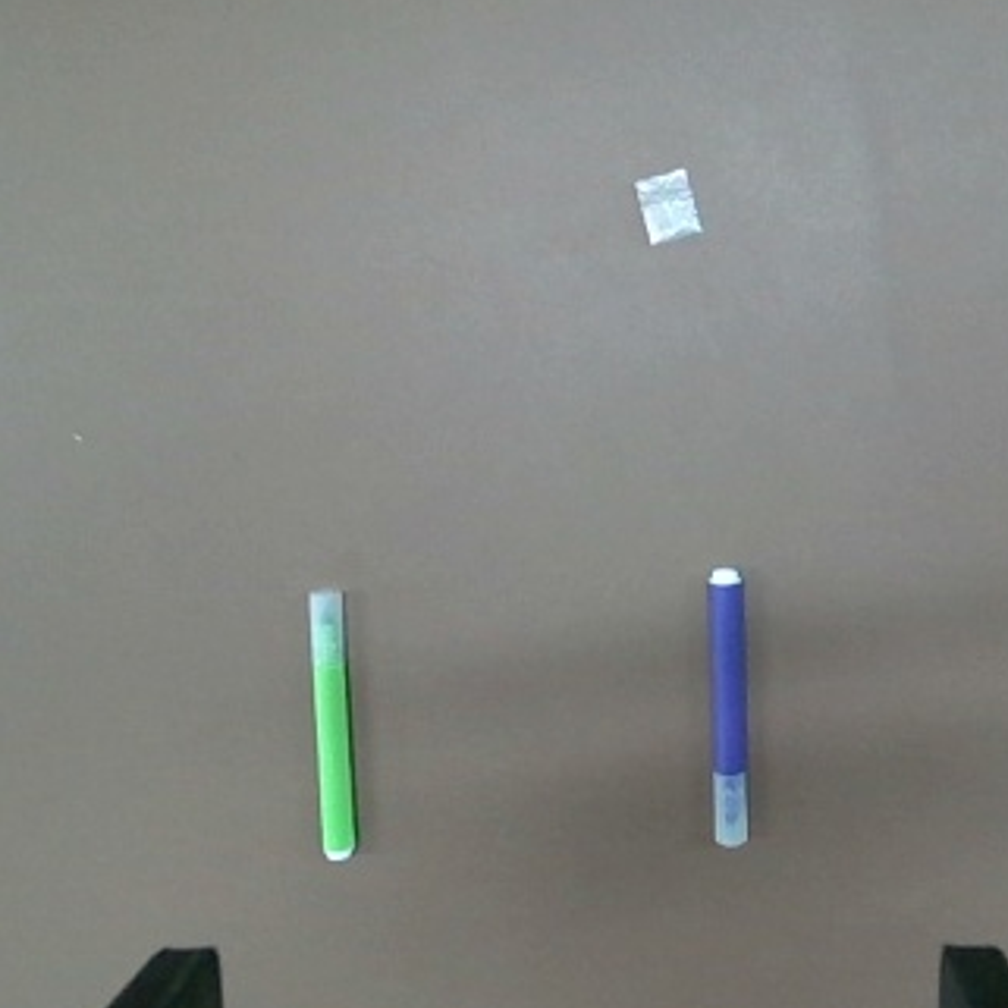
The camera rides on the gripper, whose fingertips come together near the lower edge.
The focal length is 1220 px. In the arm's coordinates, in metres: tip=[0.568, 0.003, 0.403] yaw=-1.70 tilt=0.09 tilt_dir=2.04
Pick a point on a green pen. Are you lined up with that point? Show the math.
Green pen: pixel (325, 604)
Going straight down, the gripper lands at: (704, 526)
Error right in the picture ≈ -0.182 m
Error up in the picture ≈ -0.037 m
Picture right, in the arm's axes = (cos(yaw), sin(yaw)) = (cos(-1.70), sin(-1.70)) = (-0.129, -0.992)
Picture up, in the arm's axes = (-sin(yaw), cos(yaw)) = (0.992, -0.129)
Move = error right × picture right + error up × picture up = -0.182 × (-0.129, -0.992) + (-0.037) × (0.992, -0.129) = (-0.013, 0.185) m
Goal = tip + move = (0.568, 0.003) + (-0.013, 0.185) = (0.555, 0.188) m
Length of the move = √((-0.013)² + 0.185²) = 0.185 m
Lined up (within 0.02 m)? 0.185 ≥ 0.02, so no
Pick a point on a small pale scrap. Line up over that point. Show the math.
Small pale scrap: pixel (667, 202)
Going straight down, the gripper lands at: (704, 526)
Error right in the picture ≈ -0.015 m
Error up in the picture ≈ 0.148 m
Picture right, in the arm's axes = (cos(yaw), sin(yaw)) = (cos(-1.70), sin(-1.70)) = (-0.129, -0.992)
Picture up, in the arm's axes = (-sin(yaw), cos(yaw)) = (0.992, -0.129)
Move = error right × picture right + error up × picture up = -0.015 × (-0.129, -0.992) + 0.148 × (0.992, -0.129) = (0.149, -0.004) m
Goal = tip + move = (0.568, 0.003) + (0.149, -0.004) = (0.717, -0.001) m
Length of the move = √(0.149² + (-0.004)²) = 0.149 m
Lined up before the move (within 0.02 m)? 0.149 ≥ 0.02, so no
